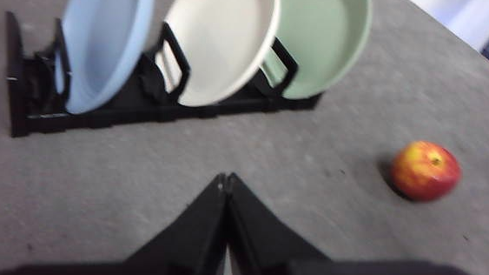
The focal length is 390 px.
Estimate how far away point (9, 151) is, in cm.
39.8
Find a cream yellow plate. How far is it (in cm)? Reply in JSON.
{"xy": [224, 28], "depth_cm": 51.3}
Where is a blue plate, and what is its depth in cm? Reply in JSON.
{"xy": [108, 19], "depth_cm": 45.6}
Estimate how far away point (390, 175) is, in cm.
53.9
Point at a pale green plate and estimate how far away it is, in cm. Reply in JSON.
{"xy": [324, 27], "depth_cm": 56.2}
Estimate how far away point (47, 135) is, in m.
0.426
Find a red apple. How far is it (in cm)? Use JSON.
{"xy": [426, 170], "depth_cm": 47.6}
